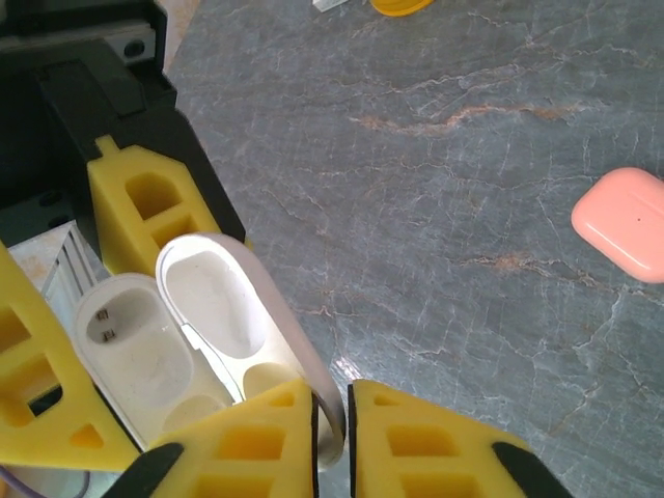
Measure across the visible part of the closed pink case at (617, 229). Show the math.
Actual size ≈ 5.1 cm
Endpoints: (617, 169), (617, 265)
Size in pixels = 265 − 169 = 96 px
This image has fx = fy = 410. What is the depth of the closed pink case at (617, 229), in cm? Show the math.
Distance from the camera = focal length × actual size ÷ size in pixels = 410 × 5.1 ÷ 96 = 21.8 cm
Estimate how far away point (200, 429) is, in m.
0.067
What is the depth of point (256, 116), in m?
0.437
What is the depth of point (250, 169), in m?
0.428
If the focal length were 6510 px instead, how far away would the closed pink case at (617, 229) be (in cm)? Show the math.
Distance from the camera = focal length × actual size ÷ size in pixels = 6510 × 5.1 ÷ 96 = 345.8 cm
